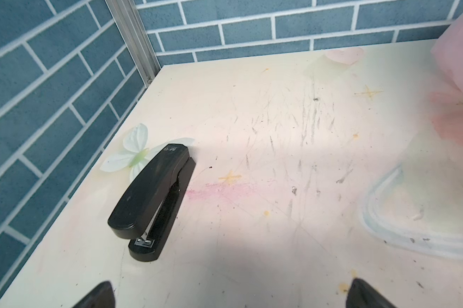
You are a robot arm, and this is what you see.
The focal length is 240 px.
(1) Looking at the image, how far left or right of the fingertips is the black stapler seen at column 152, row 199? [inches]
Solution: 2.4 in to the left
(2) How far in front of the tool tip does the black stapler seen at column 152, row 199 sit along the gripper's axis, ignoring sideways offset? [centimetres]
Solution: 9.7 cm
